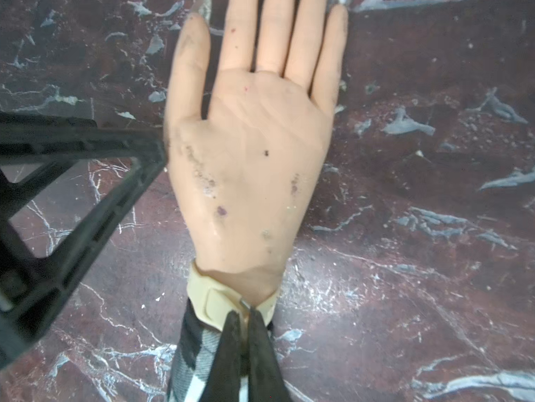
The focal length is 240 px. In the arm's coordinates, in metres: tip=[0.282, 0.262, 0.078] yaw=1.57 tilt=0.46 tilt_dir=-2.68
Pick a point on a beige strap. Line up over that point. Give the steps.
Beige strap: pixel (220, 299)
Spot straight below the gripper: (252, 298)
Gap right in the picture: about -0.013 m
Gap up in the picture: about 0.002 m
Picture right, in the arm's axes = (cos(yaw), sin(yaw)) = (cos(1.57), sin(1.57)) = (0.001, 1.000)
Picture up, in the arm's axes = (-sin(yaw), cos(yaw)) = (-1.000, 0.001)
Move = gap right * picture right + gap up * picture up = -0.013 * (0.001, 1.000) + 0.002 * (-1.000, 0.001) = (-0.002, -0.013) m
Goal = tip + move = (0.282, 0.262) + (-0.002, -0.013) = (0.280, 0.249) m
Distance to move = sqrt((-0.002)^2 + (-0.013)^2) = 0.013 m
Lined up before the move (within 0.02 m)? 0.013 < 0.02, so yes
